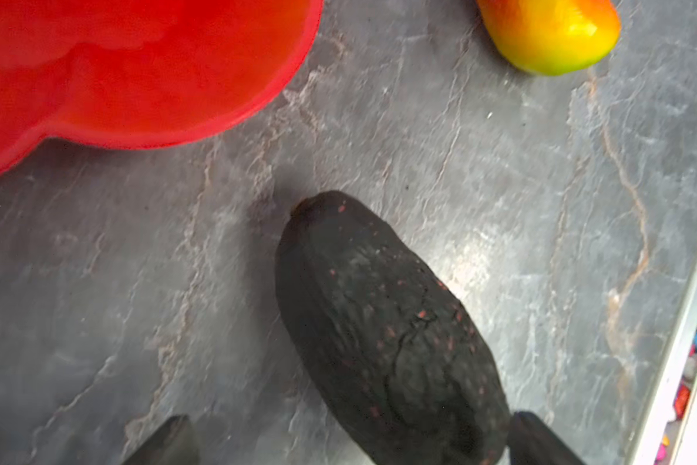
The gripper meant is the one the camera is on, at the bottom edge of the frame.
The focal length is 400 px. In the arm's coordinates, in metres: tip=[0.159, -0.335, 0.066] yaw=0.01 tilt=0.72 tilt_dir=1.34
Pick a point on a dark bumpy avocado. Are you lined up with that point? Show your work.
Dark bumpy avocado: pixel (394, 353)
Spot straight below the gripper: (308, 398)
Error right in the image ≈ 0.016 m
Error up in the image ≈ 0.019 m
Image right, in the arm's axes = (cos(yaw), sin(yaw)) = (cos(0.01), sin(0.01)) = (1.000, 0.010)
Image up, in the arm's axes = (-sin(yaw), cos(yaw)) = (-0.010, 1.000)
Move = error right * image right + error up * image up = 0.016 * (1.000, 0.010) + 0.019 * (-0.010, 1.000) = (0.016, 0.019) m
Target = tip + move = (0.159, -0.335) + (0.016, 0.019) = (0.175, -0.316) m
Distance to move = sqrt(0.016^2 + 0.019^2) = 0.025 m
Lined up (within 0.02 m)? 0.025 >= 0.02, so no
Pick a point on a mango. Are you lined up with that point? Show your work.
Mango: pixel (546, 9)
Spot straight below the gripper: (308, 398)
Error right in the image ≈ 0.087 m
Error up in the image ≈ 0.135 m
Image right, in the arm's axes = (cos(yaw), sin(yaw)) = (cos(0.01), sin(0.01)) = (1.000, 0.010)
Image up, in the arm's axes = (-sin(yaw), cos(yaw)) = (-0.010, 1.000)
Move = error right * image right + error up * image up = 0.087 * (1.000, 0.010) + 0.135 * (-0.010, 1.000) = (0.086, 0.136) m
Target = tip + move = (0.159, -0.335) + (0.086, 0.136) = (0.245, -0.199) m
Distance to move = sqrt(0.086^2 + 0.136^2) = 0.161 m
Lined up (within 0.02 m)? 0.161 >= 0.02, so no
